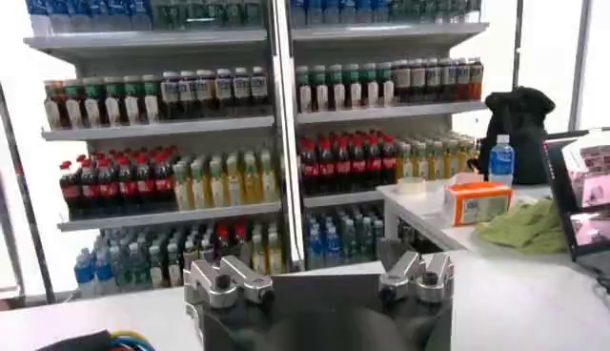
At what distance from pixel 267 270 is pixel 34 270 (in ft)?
5.254

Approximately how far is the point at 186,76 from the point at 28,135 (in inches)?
48.02

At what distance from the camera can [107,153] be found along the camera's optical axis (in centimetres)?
152.5

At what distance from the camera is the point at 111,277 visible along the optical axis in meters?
1.315

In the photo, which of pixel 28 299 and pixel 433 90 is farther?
pixel 28 299

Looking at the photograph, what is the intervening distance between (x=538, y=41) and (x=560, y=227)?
6.527 feet

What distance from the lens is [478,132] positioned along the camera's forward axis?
1.620 meters

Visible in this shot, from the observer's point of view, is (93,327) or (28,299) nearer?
(93,327)

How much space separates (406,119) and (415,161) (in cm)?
40.5

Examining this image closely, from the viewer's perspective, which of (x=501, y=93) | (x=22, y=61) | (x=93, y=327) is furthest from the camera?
(x=22, y=61)

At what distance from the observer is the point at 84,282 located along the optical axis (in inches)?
51.14

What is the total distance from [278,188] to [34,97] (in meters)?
1.530

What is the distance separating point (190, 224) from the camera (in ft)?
5.118

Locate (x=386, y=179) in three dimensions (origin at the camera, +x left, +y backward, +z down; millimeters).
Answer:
(-350, -1430, -7)

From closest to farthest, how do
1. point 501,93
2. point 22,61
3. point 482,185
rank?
point 482,185
point 501,93
point 22,61

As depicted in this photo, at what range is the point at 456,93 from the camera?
1.445 m

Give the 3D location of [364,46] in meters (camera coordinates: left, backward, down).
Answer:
(-0.271, -1.534, -0.657)

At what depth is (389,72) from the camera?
1.365 meters

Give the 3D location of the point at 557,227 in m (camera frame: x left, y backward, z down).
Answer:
(-0.515, -0.648, 0.096)

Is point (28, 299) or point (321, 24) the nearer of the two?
point (321, 24)

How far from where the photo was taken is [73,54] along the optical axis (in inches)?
52.86

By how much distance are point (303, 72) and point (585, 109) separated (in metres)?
2.107

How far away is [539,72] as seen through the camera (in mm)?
2090
